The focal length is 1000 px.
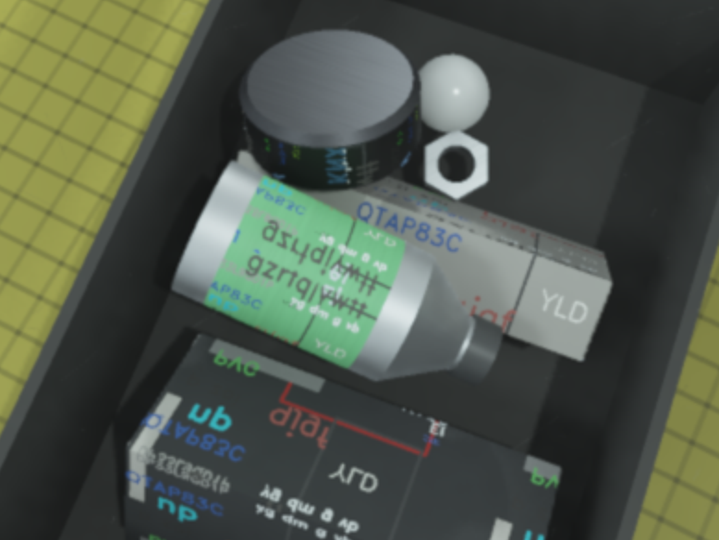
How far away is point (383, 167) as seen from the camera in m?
0.460

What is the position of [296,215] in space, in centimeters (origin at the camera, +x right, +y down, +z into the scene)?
(-2.6, -2.3, 42.2)

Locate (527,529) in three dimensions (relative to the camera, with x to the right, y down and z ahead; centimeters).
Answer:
(7.4, 11.4, 44.0)

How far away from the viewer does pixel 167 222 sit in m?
0.516

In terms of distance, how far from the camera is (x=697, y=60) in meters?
0.541

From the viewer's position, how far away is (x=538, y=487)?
457 millimetres

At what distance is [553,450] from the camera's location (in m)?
0.533

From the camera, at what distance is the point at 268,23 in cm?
56.2

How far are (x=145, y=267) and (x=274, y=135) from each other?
10.9 cm

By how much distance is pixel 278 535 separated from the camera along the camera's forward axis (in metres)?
0.443

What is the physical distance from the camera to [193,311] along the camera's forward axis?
55.9 centimetres

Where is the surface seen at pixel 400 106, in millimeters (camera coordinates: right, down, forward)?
(18, -74, 451)

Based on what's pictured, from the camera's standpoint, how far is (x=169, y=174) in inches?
19.42
